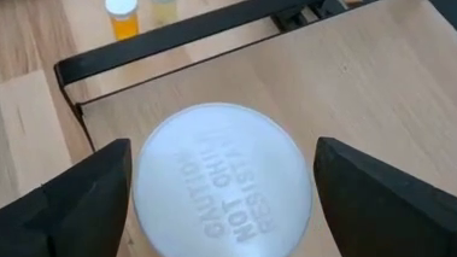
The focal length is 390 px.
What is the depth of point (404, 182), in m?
0.077
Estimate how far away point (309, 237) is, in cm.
15.5
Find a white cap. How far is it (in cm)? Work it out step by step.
Pixel: (222, 182)
Endpoints: (133, 193), (311, 193)
Size in pixels = 311 − 133 = 178 px
Physical size ≈ 4.5 cm
Distance = focal length × physical size ÷ size in pixels = 390 × 4.5 ÷ 178 = 9.9 cm
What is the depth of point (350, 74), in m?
0.193
